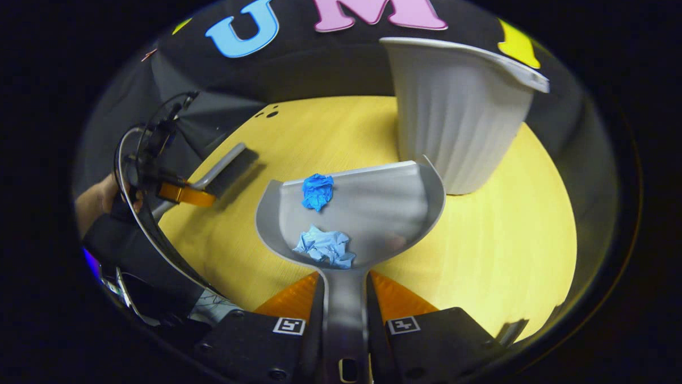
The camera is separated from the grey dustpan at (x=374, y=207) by 7 inches.
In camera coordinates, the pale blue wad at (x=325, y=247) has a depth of 6 inches.
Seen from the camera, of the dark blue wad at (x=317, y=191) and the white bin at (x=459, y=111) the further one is the dark blue wad.
